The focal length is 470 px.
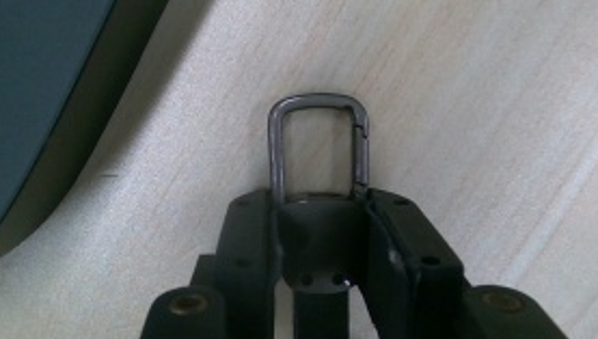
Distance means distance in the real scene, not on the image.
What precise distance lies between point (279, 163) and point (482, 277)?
57 mm

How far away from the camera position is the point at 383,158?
0.355ft

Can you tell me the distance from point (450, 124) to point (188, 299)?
7.0 cm

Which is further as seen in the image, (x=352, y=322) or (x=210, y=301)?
(x=352, y=322)

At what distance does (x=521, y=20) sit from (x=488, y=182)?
0.04 metres

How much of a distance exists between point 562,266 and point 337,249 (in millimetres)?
65

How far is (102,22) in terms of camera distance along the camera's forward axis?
7.2 centimetres

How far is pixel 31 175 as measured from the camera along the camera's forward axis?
76 millimetres

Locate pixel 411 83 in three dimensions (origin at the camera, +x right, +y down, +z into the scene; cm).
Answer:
(2.4, -1.9, 10.6)

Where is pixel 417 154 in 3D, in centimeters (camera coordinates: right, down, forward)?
(2.7, -0.3, 10.9)

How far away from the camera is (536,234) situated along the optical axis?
11.4 cm

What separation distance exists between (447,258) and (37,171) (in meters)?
0.07

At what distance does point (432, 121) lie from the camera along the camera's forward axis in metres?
0.11

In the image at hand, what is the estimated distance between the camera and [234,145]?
10.5 centimetres

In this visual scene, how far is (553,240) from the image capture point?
4.51 inches

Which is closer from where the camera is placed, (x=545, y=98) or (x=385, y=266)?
(x=385, y=266)

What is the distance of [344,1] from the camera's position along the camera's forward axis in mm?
101

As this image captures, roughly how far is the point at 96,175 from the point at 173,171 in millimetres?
18

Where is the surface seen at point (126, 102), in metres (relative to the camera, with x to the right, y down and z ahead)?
(-0.038, -0.015, 0.102)

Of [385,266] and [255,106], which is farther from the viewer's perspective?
[255,106]

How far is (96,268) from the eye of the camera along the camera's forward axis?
108 millimetres
